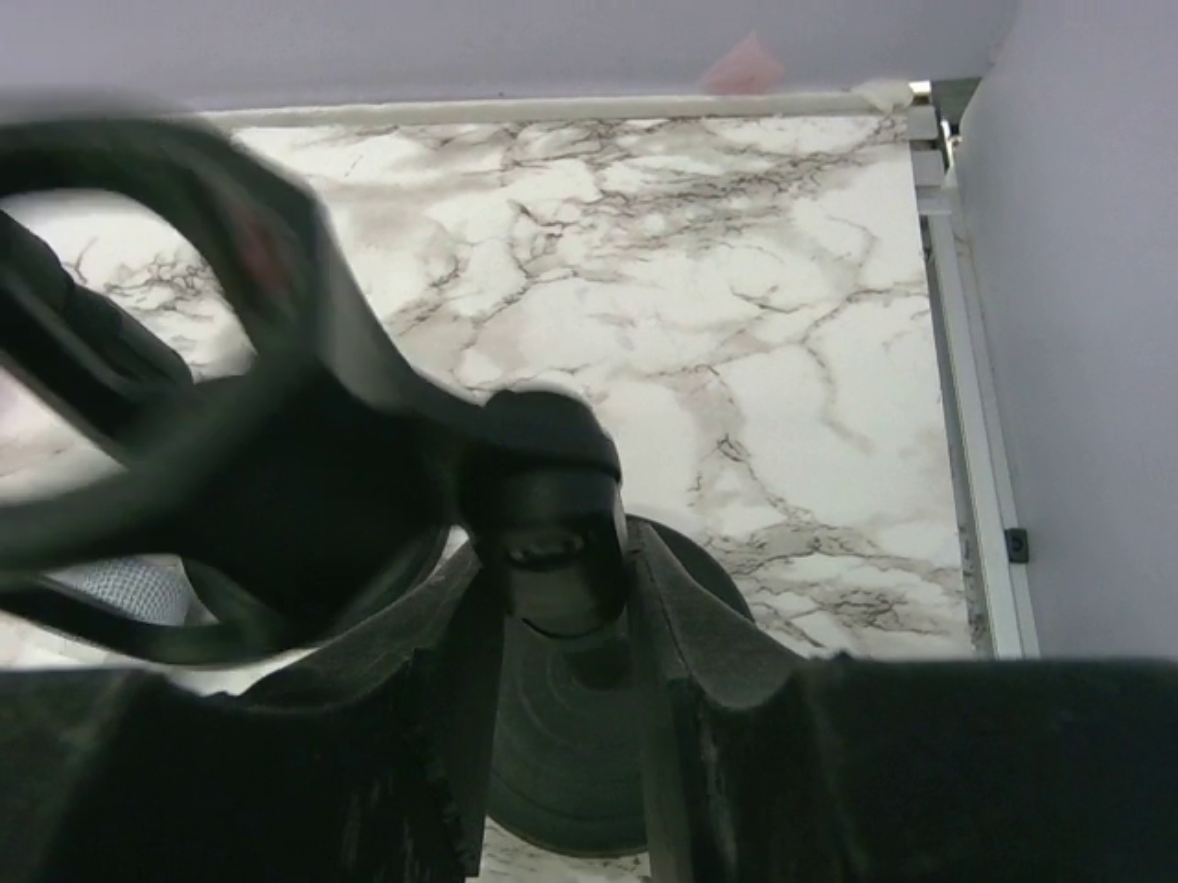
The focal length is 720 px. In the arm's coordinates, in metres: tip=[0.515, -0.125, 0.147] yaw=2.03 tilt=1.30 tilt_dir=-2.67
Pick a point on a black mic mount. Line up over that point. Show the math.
Black mic mount: at (545, 482)
Where the gripper would land: (566, 541)
Offset right in the image ≈ 0.004 m
Offset up in the image ≈ -0.010 m (measured in the arm's xy plane; from this camera angle, the point appears above the landing spot)
Image right, in the arm's axes = (cos(yaw), sin(yaw)) = (cos(2.03), sin(2.03)) = (-0.443, 0.896)
Image up, in the arm's axes = (-sin(yaw), cos(yaw)) = (-0.896, -0.443)
Move = offset right · image right + offset up · image up = 0.004 · (-0.443, 0.896) + (-0.010) · (-0.896, -0.443) = (0.007, 0.008) m
New position = tip + move = (0.515, -0.125) + (0.007, 0.008) = (0.522, -0.117) m
Distance to move = √(0.007² + 0.008²) = 0.011 m
Already lined up (within 0.02 m)? 0.011 < 0.02, so yes
